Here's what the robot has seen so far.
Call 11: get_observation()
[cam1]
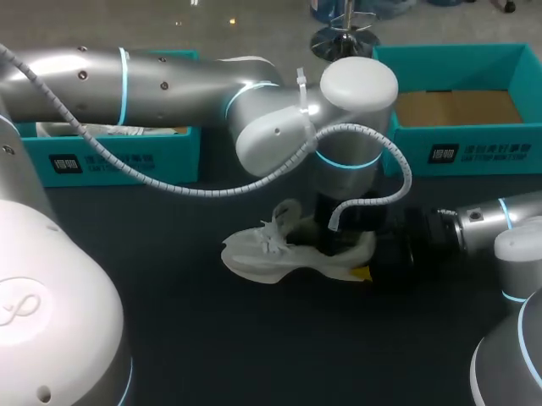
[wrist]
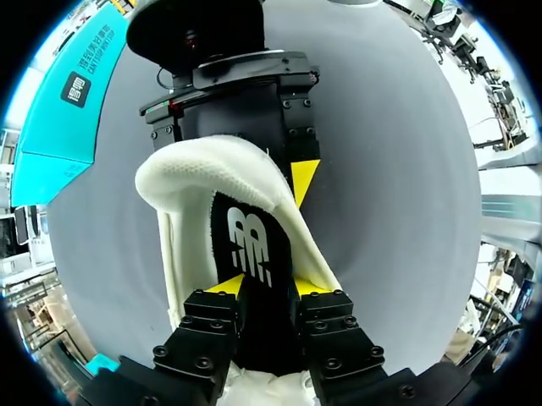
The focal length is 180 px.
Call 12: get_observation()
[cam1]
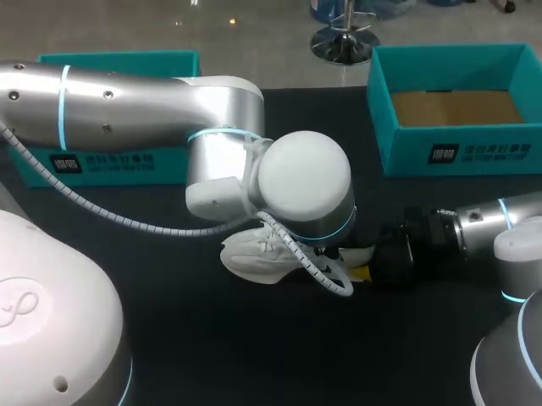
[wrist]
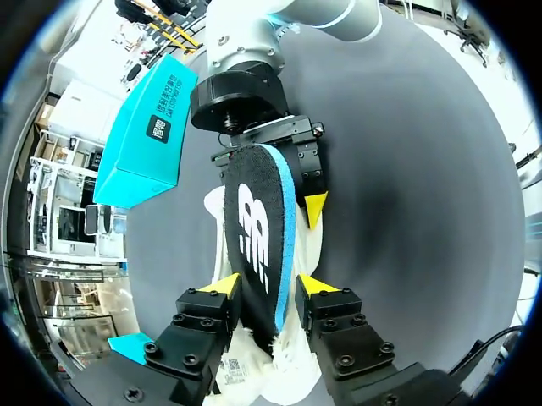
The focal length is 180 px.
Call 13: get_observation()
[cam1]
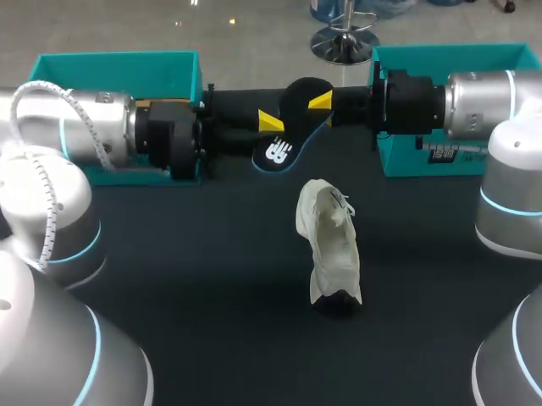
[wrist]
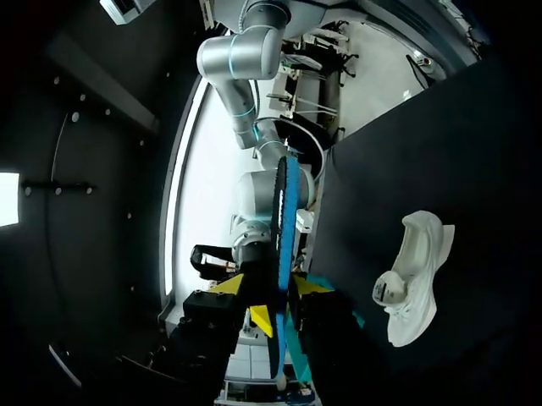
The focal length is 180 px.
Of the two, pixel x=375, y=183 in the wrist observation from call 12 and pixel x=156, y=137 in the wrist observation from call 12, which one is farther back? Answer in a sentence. The farther one is pixel x=156, y=137 in the wrist observation from call 12.
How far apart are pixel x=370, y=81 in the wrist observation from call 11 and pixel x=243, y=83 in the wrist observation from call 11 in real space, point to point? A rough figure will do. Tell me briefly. ~17 centimeters
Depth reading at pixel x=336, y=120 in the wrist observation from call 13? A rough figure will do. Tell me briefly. About 258 centimeters from the camera.
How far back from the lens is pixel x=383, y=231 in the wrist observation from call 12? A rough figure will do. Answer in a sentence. It's 17 centimeters away.
